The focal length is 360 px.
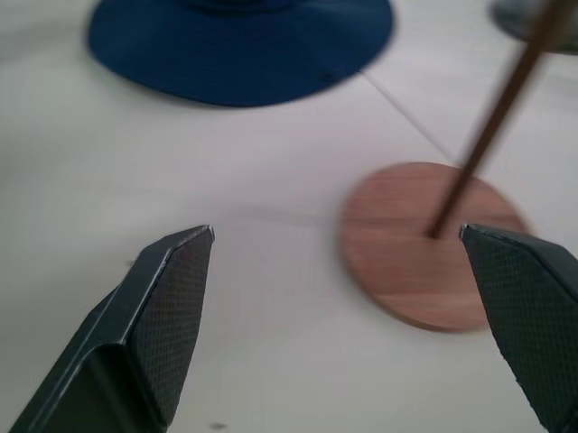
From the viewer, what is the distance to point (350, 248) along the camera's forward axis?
262 millimetres

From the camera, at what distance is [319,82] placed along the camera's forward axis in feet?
1.26

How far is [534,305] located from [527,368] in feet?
0.04

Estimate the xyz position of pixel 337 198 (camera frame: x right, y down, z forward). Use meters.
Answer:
(0.044, -0.014, 0.298)

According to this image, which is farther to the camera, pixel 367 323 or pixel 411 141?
pixel 411 141

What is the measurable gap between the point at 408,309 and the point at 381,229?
0.06m

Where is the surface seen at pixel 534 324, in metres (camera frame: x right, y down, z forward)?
(0.050, 0.022, 0.071)

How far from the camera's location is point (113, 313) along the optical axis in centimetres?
6.2

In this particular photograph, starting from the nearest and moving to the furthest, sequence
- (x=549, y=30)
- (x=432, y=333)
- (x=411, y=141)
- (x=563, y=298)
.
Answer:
(x=563, y=298) < (x=549, y=30) < (x=432, y=333) < (x=411, y=141)

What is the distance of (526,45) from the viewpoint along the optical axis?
151 mm

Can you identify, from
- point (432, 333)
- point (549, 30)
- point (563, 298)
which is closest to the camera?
point (563, 298)

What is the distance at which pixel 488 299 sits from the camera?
0.09 metres

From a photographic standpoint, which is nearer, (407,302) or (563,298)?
(563,298)

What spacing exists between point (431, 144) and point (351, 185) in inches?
3.58

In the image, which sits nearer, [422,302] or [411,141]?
[422,302]

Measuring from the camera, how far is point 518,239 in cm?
7.9

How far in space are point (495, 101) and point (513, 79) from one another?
0.046 ft

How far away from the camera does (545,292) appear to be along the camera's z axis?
6.8 cm

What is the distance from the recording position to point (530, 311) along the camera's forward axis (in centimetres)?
7.2

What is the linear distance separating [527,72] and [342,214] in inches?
5.93

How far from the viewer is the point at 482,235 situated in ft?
0.30

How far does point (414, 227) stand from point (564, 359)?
21.1 centimetres

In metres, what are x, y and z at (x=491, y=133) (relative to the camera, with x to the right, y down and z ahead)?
(0.108, -0.043, 0.185)
